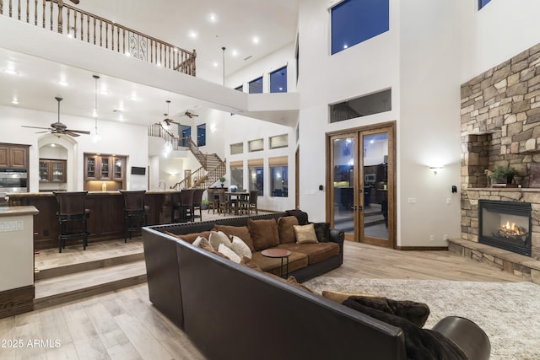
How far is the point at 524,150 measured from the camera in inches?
170

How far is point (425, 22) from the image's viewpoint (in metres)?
5.49

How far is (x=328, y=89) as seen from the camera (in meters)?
6.69

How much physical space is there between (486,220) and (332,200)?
3.04 metres

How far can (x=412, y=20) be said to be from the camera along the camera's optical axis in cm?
548

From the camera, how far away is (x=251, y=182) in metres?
12.5

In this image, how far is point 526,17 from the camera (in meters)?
4.27

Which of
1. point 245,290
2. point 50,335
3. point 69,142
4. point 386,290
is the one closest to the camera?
point 245,290

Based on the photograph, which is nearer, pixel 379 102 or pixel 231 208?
pixel 379 102

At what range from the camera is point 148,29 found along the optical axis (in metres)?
8.62

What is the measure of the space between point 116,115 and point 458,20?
961 cm

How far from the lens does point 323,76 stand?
683 cm

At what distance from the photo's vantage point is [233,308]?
170cm

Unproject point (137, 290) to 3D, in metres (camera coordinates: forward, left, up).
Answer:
(3.53, 1.81, -1.50)

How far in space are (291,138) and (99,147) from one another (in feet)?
23.0

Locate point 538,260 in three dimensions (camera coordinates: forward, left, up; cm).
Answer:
(396, -410, -124)

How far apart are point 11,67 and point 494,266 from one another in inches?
368

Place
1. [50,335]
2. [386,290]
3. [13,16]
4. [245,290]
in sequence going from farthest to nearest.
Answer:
1. [13,16]
2. [386,290]
3. [50,335]
4. [245,290]

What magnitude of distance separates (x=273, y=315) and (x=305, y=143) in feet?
19.9

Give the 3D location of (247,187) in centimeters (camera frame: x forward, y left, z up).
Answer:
(1259, 109, -37)

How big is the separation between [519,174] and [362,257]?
3097 millimetres

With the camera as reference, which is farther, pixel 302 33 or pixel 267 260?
pixel 302 33

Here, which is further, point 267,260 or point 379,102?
point 379,102
